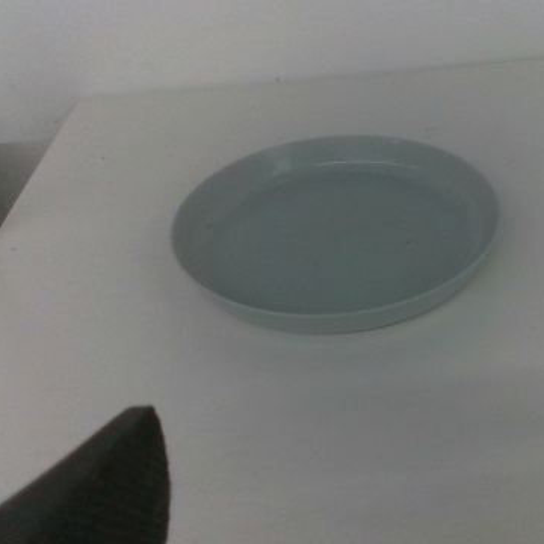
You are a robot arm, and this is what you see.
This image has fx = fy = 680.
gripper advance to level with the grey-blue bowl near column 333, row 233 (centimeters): 28.7
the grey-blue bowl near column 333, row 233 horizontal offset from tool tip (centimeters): left 1.8
